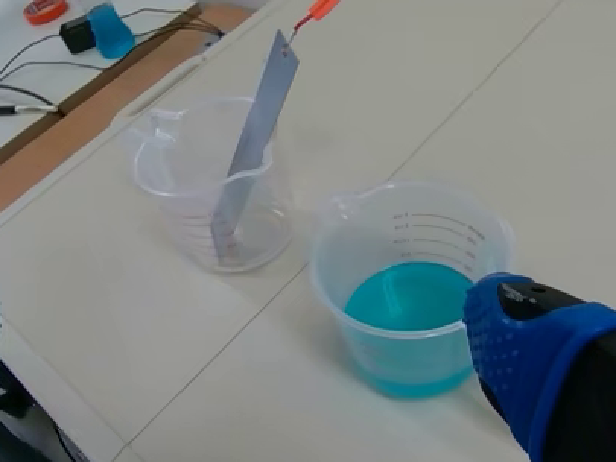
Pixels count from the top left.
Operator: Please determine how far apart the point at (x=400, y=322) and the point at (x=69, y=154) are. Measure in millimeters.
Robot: 770 millimeters.
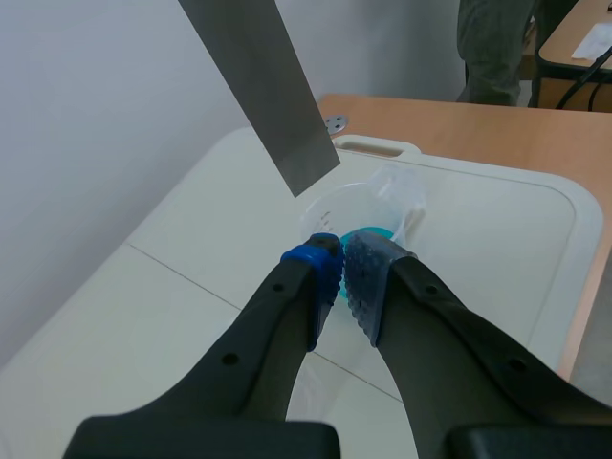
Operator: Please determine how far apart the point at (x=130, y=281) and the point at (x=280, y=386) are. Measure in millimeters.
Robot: 505 millimeters.
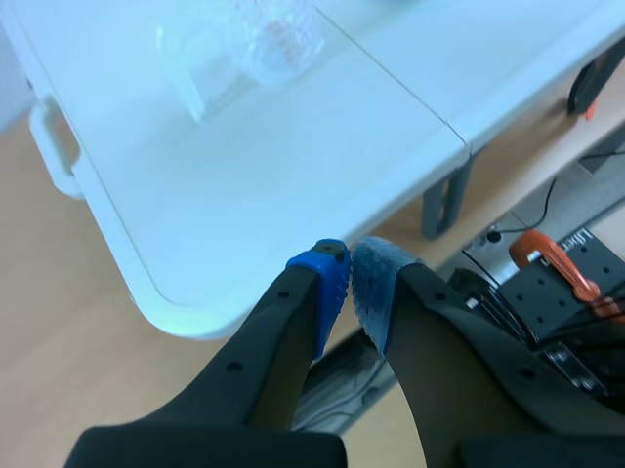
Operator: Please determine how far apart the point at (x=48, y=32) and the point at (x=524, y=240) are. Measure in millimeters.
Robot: 606 millimeters.
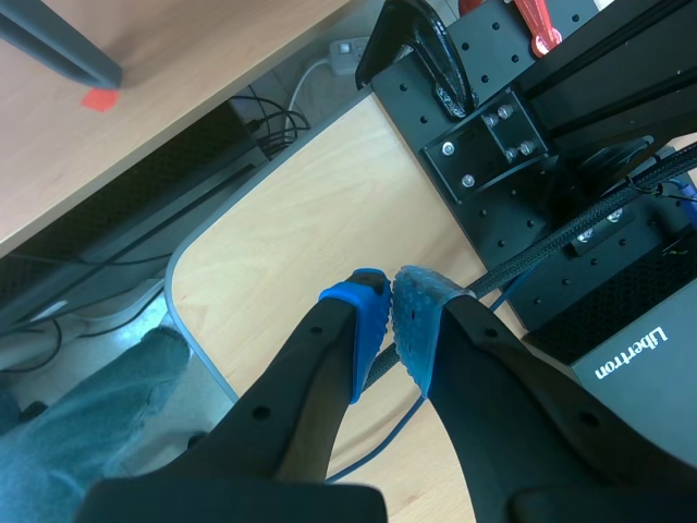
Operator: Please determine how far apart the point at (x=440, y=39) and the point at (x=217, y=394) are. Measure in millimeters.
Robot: 958 millimeters.
